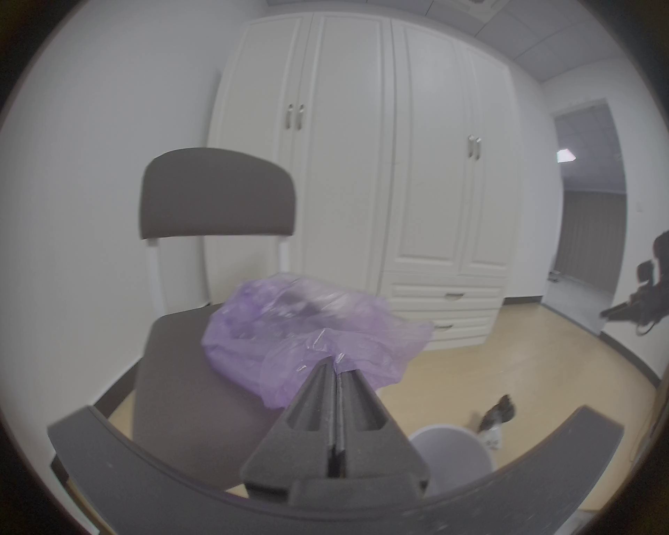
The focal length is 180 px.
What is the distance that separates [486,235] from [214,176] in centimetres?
108.4

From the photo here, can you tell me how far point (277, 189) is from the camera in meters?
0.444

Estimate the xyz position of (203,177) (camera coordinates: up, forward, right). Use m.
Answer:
(0.199, 0.316, -0.285)

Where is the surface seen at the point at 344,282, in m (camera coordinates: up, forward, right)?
(-0.061, 0.764, 0.042)

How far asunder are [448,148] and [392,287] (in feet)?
2.183

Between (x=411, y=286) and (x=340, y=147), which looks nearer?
(x=340, y=147)

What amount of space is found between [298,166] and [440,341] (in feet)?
3.660

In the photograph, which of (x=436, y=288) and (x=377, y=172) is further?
(x=436, y=288)

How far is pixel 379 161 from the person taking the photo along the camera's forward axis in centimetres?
63.1

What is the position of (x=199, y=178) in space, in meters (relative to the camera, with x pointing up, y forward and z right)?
(0.195, 0.310, -0.293)

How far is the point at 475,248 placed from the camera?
731 mm

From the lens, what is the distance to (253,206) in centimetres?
40.8

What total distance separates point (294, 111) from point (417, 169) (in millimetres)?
547

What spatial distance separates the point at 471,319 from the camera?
2.735ft

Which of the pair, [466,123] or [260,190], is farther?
[466,123]

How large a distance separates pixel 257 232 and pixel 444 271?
780 mm

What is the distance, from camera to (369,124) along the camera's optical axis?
0.588m

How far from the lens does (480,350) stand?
850mm

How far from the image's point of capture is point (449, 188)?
65.8cm

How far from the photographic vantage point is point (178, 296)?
2.504ft

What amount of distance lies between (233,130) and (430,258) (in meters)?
1.011
